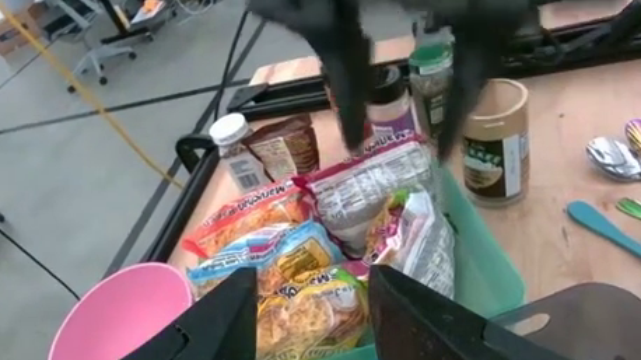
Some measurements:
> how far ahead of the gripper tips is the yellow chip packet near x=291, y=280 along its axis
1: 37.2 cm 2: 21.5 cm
2
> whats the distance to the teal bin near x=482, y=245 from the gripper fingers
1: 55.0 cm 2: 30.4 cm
2
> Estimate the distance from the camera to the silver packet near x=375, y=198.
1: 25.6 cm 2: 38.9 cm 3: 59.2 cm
2
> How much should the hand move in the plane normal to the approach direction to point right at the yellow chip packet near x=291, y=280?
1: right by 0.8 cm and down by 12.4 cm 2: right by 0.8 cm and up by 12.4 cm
1
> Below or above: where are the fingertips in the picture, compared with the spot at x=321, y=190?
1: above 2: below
2
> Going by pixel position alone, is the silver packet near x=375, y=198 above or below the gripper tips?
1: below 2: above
2
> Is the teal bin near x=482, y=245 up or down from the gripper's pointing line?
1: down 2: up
1
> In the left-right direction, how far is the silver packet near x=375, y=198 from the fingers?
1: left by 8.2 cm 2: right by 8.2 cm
2
